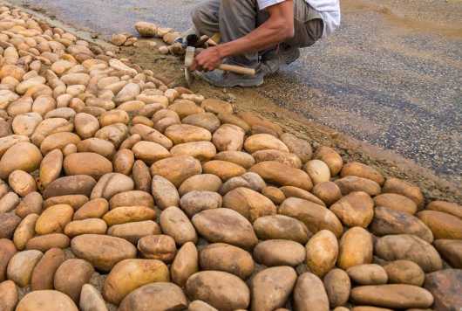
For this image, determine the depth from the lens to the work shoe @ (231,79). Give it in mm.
2527 mm.
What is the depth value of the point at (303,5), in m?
2.509 m.
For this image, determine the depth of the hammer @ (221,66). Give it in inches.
96.1 in.
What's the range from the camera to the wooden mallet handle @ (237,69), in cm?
244.4 cm.
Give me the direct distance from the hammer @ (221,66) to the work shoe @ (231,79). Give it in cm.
10.0 cm.
